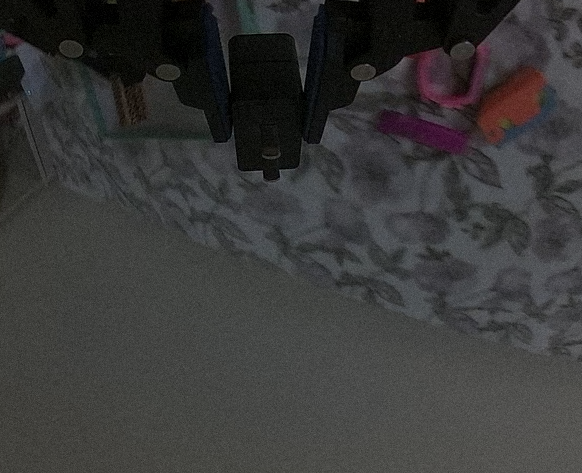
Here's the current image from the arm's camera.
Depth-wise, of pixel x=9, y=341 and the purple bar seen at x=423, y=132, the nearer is the purple bar seen at x=423, y=132.
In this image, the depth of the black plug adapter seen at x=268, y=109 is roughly 11 cm.
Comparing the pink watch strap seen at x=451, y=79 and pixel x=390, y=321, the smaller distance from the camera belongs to the pink watch strap seen at x=451, y=79.
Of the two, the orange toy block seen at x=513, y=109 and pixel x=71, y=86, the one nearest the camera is the orange toy block seen at x=513, y=109.
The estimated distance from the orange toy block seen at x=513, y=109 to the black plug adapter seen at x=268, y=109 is 19 cm.
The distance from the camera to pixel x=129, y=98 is 20 cm.
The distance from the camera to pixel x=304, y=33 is 23 cm.
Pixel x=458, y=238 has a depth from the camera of 30 cm.
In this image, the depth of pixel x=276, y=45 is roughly 11 cm.
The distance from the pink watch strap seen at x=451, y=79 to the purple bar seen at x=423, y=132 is 5 cm.
